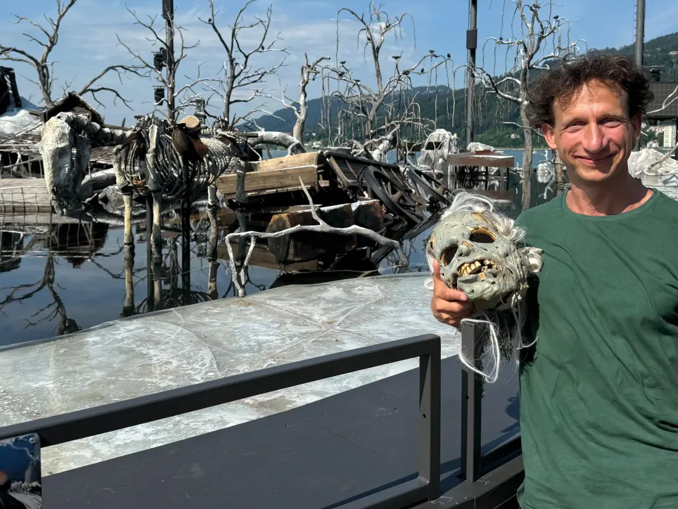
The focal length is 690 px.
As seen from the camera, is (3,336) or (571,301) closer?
(571,301)

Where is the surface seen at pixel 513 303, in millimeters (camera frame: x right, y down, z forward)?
(435, 123, 1760)

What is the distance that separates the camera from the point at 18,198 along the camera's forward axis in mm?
23553

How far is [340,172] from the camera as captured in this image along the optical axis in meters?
17.1

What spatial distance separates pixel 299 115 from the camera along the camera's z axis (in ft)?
91.0

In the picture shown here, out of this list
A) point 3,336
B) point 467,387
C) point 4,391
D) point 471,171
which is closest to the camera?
point 467,387

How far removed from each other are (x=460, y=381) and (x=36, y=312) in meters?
8.57

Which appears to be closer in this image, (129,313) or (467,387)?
(467,387)

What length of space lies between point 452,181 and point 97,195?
827 inches

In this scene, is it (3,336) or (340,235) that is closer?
(3,336)

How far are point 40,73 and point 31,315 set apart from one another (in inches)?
851

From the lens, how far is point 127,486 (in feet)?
7.14

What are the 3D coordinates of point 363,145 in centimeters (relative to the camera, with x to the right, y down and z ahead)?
(98, -437, 2789)

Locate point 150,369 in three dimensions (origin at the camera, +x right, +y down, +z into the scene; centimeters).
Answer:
(-156, 95, 563)

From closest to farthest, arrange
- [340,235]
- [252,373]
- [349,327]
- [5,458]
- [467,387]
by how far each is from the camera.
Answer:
[5,458] < [252,373] < [467,387] < [349,327] < [340,235]

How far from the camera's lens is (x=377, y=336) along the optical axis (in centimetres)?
645

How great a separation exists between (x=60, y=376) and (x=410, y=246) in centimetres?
1284

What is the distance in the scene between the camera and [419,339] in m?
1.97

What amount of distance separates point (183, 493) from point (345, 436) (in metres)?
0.70

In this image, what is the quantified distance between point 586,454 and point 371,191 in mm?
17386

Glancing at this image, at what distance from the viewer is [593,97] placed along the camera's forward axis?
1.77 meters

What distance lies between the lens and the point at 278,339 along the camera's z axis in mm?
6416

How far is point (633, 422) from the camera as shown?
172 cm
